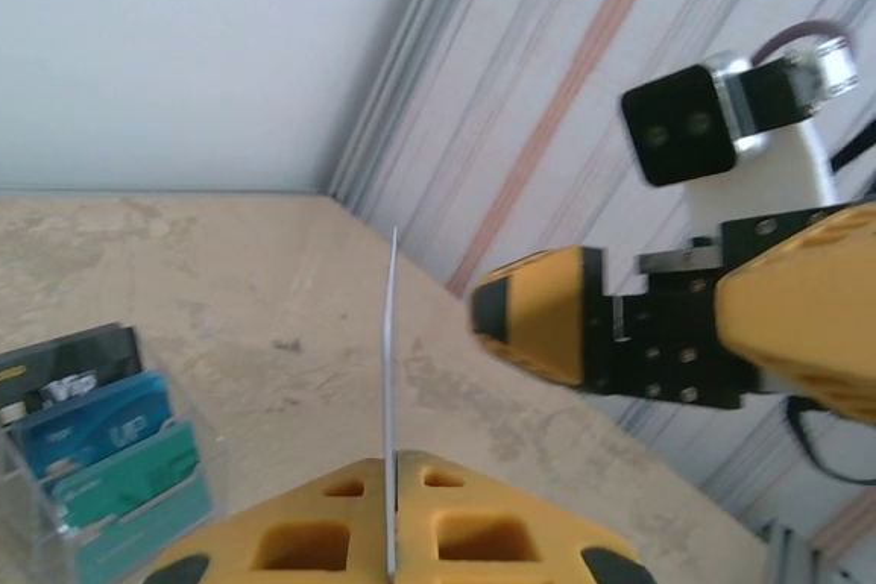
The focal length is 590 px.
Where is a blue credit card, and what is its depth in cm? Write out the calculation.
Location: (81, 431)
Opposite edges: (22, 454), (169, 397)
Apparent size = √((169 − 22)² + (454 − 397)²) = 158 px
Physical size ≈ 8.6 cm
Distance = focal length × physical size / apparent size = 590 × 8.6 / 158 = 32.1 cm
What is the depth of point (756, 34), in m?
0.64
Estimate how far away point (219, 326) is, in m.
0.53
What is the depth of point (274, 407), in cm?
47.4
